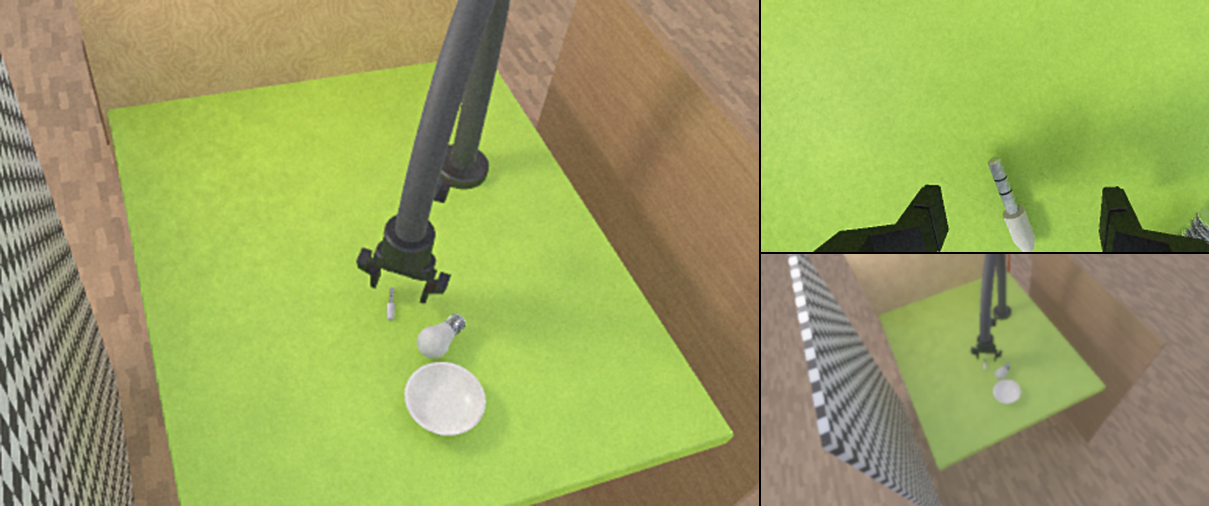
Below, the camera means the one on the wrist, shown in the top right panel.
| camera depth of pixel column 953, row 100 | 14.9 centimeters. |
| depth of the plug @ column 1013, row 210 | 15.6 centimeters. |
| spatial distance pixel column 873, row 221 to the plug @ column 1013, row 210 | 8.8 centimeters. |
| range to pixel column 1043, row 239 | 17.1 centimeters. |
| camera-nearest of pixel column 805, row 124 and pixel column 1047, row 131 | Pixel column 1047, row 131. |
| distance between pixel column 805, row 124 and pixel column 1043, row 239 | 14.5 centimeters. |
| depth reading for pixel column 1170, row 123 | 13.5 centimeters. |
